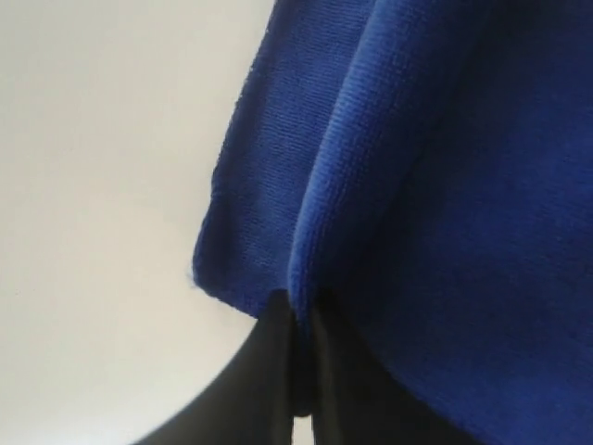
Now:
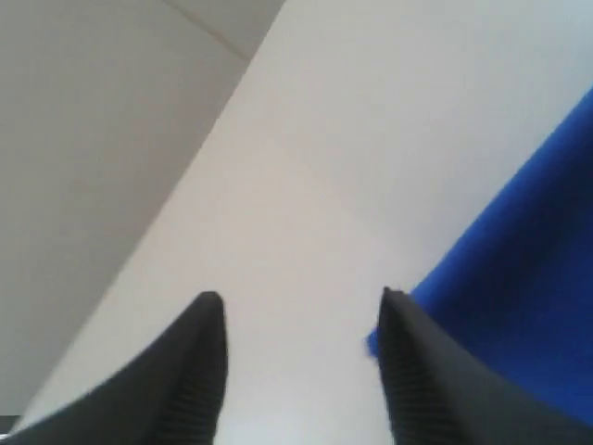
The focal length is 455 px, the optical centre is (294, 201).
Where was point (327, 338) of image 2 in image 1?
[107, 265]
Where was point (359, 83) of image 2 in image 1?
out of view
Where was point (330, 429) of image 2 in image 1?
[127, 362]
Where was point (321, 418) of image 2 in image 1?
[117, 354]
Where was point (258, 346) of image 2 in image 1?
[43, 302]
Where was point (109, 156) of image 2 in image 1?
out of view
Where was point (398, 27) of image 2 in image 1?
out of view
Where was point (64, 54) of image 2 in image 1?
out of view
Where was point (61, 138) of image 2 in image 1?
out of view
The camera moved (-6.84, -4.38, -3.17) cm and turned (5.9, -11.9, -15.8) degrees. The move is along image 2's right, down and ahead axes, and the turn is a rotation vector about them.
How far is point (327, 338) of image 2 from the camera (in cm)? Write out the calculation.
In image 1: (107, 265)
Lens distortion: small
Corrected for the turn = (107, 265) rotated by (-5.9, 11.9, 15.8) degrees = (192, 269)
Parallax in x = 192 - 327 = -135 px
Pixels from centre = 192 - 294 = -102 px
Depth = (focal length * move right - pixels from centre * move ahead) / parallax = (455 * (-6.84) - (-102) * (-3.17)) / (-135) = (-3112.2 - 323.34) / (-135) = -3435.54 / (-135) = 25.4 cm
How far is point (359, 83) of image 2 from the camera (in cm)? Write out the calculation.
In image 1: out of view, so can't triangulate
Estimated depth: about 30.9 cm
